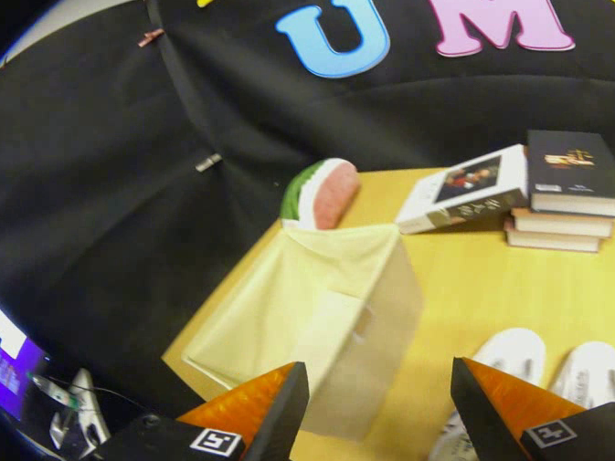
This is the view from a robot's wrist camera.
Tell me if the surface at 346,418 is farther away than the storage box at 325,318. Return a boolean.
False

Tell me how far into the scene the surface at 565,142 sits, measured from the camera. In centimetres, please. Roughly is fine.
38 cm

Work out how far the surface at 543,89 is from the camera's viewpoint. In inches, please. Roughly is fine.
18 in

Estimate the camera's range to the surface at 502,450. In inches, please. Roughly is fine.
2 in

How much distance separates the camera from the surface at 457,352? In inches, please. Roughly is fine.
12 in

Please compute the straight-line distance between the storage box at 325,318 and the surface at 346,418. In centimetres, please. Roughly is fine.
24 cm

